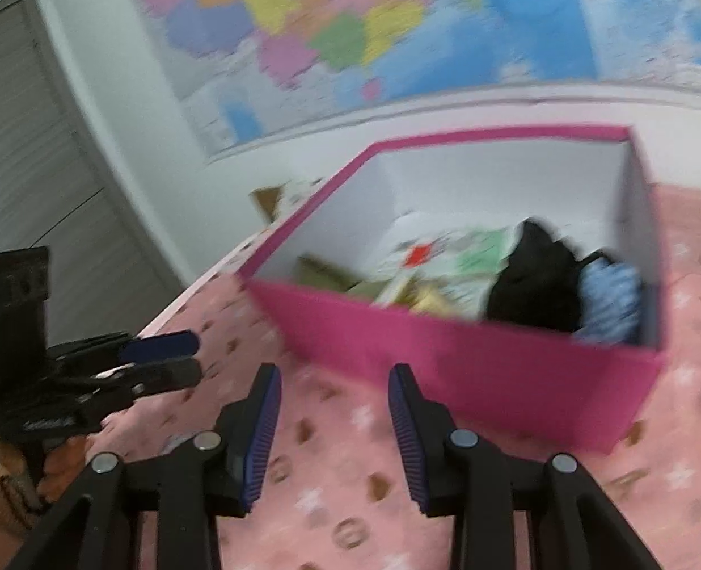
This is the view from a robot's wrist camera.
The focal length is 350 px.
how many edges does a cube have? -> A cube has 12 edges.
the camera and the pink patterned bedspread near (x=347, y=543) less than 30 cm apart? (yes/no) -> Yes.
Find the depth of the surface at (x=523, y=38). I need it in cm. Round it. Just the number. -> 24
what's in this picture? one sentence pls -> A wrist-camera view of an open box with various items inside, sitting on a patterned surface in front of a wall map.
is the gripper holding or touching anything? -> no, it's open and empty
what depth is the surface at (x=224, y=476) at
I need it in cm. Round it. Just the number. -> 7
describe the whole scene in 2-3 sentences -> An open pink box with a white interior sits on a pink patterned cloth, holding a dark bundle, a blue bundle and some other mixed items. Black gripper fingers are in the foreground, with another black gripper-like device and part of a hand at the left. A colorful map hangs on the pale wall behind, next to a grey wood-look panel.
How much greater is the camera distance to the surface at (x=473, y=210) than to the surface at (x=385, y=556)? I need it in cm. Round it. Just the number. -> 22
